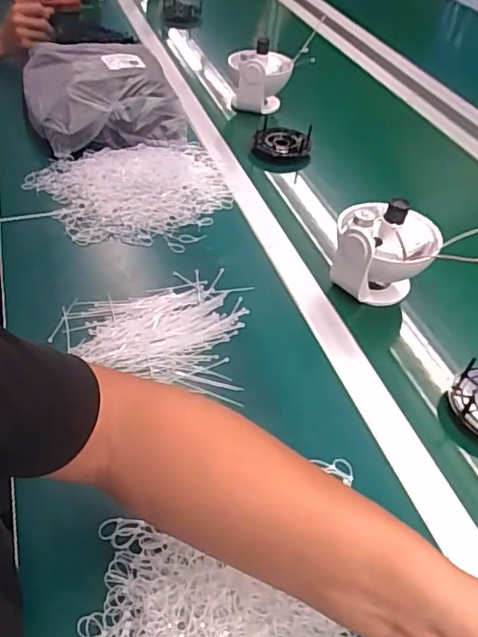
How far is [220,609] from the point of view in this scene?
1.260ft

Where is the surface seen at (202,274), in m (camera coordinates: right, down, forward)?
(-0.050, -0.055, 0.707)

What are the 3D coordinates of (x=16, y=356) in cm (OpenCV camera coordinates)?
(-13.1, 2.2, 30.6)

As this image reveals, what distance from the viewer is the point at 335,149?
1.225m

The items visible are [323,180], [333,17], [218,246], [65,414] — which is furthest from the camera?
[333,17]

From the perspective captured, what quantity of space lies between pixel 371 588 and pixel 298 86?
977mm

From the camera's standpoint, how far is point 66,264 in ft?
2.303

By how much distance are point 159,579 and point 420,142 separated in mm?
1040

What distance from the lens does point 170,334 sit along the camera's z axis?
61.2cm

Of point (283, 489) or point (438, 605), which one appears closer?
point (438, 605)

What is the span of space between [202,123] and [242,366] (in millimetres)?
647

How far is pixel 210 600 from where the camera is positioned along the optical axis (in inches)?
15.24

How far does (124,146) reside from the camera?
2.952ft

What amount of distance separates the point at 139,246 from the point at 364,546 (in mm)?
528

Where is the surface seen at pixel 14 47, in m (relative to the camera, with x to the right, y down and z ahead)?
(-0.456, -0.543, 1.092)

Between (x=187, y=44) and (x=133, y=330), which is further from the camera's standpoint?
(x=187, y=44)

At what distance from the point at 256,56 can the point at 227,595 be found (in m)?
0.924

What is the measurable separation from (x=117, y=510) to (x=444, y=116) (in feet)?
3.341

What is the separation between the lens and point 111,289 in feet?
2.194

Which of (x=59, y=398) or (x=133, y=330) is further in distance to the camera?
(x=133, y=330)

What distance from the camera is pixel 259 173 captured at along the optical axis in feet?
3.053

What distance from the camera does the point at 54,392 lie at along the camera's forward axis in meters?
0.319

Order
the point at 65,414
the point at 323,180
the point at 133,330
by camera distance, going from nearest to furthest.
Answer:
the point at 65,414 → the point at 133,330 → the point at 323,180
